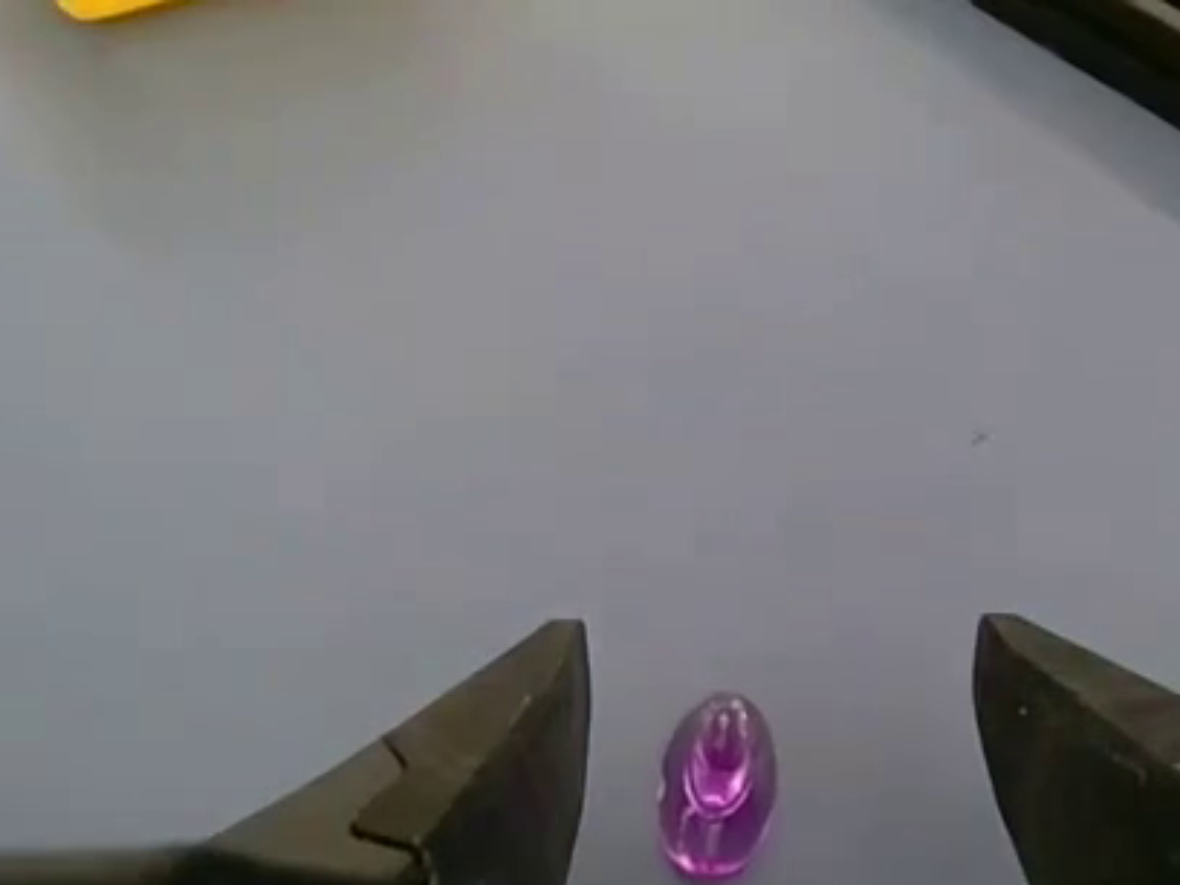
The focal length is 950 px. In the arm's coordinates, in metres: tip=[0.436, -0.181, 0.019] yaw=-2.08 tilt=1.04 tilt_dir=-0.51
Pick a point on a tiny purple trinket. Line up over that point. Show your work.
Tiny purple trinket: pixel (715, 782)
Where the gripper would land: (763, 755)
Error right in the image ≈ -0.006 m
Error up in the image ≈ -0.003 m
Image right, in the arm's axes = (cos(yaw), sin(yaw)) = (cos(-2.08), sin(-2.08)) = (-0.487, -0.873)
Image up, in the arm's axes = (-sin(yaw), cos(yaw)) = (0.873, -0.487)
Move = error right * image right + error up * image up = -0.006 * (-0.487, -0.873) + (-0.003) * (0.873, -0.487) = (0.000, 0.007) m
Goal = tip + move = (0.436, -0.181) + (0.000, 0.007) = (0.436, -0.174) m
Distance to move = sqrt(0.000^2 + 0.007^2) = 0.007 m
Lined up before the move (within 0.02 m)? 0.007 < 0.02, so yes
